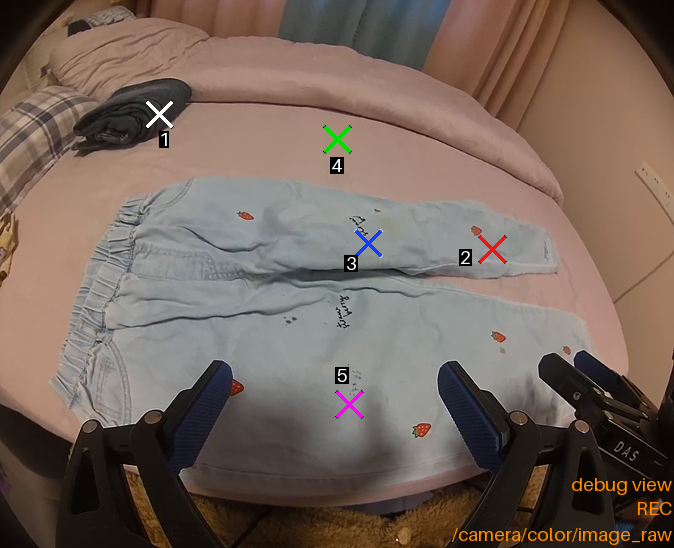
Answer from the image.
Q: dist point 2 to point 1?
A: 0.564 metres
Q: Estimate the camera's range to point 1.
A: 0.301 metres
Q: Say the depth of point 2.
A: 0.266 metres
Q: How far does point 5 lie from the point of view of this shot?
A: 0.160 metres
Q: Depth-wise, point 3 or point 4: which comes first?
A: Point 3
